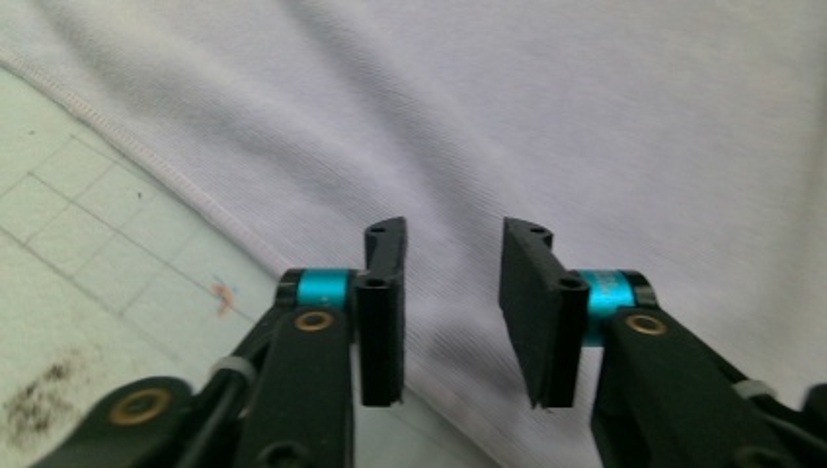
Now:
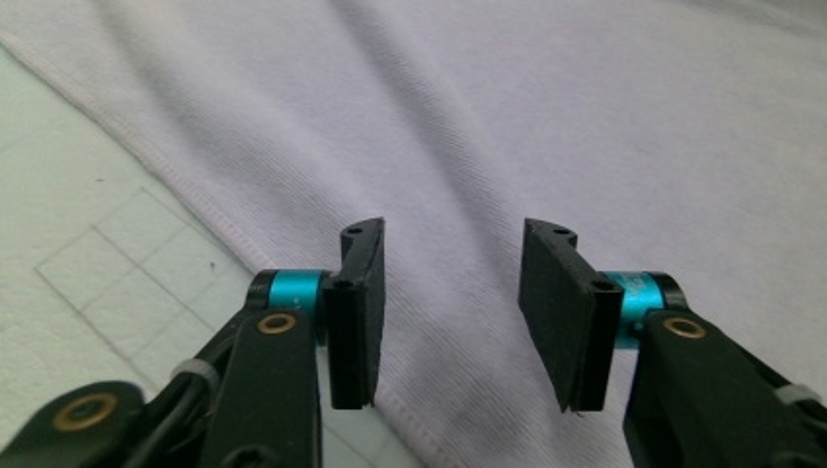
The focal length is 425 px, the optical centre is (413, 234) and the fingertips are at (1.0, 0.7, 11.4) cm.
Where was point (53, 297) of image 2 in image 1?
[2, 235]
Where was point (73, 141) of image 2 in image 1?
[3, 99]
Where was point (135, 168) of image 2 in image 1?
[63, 117]
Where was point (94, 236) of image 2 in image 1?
[31, 181]
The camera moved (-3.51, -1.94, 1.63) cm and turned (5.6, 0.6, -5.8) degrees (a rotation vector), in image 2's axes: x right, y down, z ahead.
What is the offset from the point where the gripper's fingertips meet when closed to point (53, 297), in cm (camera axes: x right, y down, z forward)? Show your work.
In image 1: (2, 235)
Lens distortion: small
Without the rotation = (2, 235) rotated by (-5.6, -0.6, 5.8) degrees = (-7, 234)
Disparity in y = 234 - 297 = -63 px
Pixels from centre = 234 - 234 = 0 px
Depth = (focal length · move down - pixels from centre · move ahead) / disparity = (425 · (-1.94) - 0 · 1.63) / (-63) = (-824.5 - 0) / (-63) = -824.5 / (-63) = 13.1 cm
Right of the camera = (x - centre x) · depth / focal length = (53 - 413) · 13.1 / 425 = -11.1 cm
Down from the camera = (y - centre y) · depth / focal length = (297 - 234) · 13.1 / 425 = 1.9 cm
Offset = (right, down, depth) - fingertips = (-11.1, 1.9, 13.1) - (1.0, 0.7, 11.4) = (-12.1, 1.2, 1.7) cm
Would closing now pinch that exact spot? no
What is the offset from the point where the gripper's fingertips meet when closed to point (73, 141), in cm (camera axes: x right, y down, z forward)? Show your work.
In image 1: (3, 99)
Lens distortion: small
Without the rotation = (3, 99) rotated by (-5.6, -0.6, 5.8) degrees = (20, 103)
Disparity in x = 20 - 73 = -53 px
Pixels from centre = 20 - 413 = -393 px
Depth = (focal length · move right - pixels from centre · move ahead) / disparity = (425 · (-3.51) - (-393) · 1.63) / (-53) = (-1491.75 - (-640.59)) / (-53) = -851.16 / (-53) = 16.1 cm
Right of the camera ≈ -13.1 cm
Down from the camera ≈ -3.5 cm
Offset = (right, down, depth) - fingertips = (-13.1, -3.5, 16.1) - (1.0, 0.7, 11.4) = (-14.1, -4.2, 4.7) cm
Would closing now pinch that exact spot? no
